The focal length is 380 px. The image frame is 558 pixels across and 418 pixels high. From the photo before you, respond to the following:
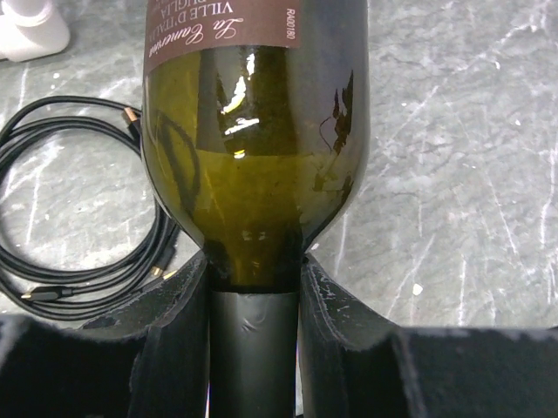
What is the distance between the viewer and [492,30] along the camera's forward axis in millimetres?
418

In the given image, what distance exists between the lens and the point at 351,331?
0.070 metres

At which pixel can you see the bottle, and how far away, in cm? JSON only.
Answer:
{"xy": [255, 148], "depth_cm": 9.7}

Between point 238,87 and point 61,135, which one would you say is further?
point 61,135

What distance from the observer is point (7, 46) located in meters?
0.285

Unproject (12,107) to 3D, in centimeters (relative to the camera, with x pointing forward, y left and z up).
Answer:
(30.2, 21.8, 8.3)

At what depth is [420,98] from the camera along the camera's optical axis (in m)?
0.384

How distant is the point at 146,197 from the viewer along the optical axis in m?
0.313

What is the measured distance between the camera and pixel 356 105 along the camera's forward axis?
11.2cm

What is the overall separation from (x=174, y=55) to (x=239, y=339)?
81 mm

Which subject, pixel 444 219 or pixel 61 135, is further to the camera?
pixel 444 219

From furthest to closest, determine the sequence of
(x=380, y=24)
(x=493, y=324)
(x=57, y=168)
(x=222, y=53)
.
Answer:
(x=380, y=24) > (x=493, y=324) > (x=57, y=168) > (x=222, y=53)

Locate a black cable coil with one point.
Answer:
[37,226]

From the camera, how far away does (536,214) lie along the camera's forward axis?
39.1 cm

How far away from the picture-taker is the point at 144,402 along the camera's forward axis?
0.064m

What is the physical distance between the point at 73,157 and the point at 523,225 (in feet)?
1.415

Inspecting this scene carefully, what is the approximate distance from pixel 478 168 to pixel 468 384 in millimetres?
404

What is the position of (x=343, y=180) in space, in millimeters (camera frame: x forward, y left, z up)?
(113, -19, 8)

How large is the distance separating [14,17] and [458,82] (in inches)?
15.79
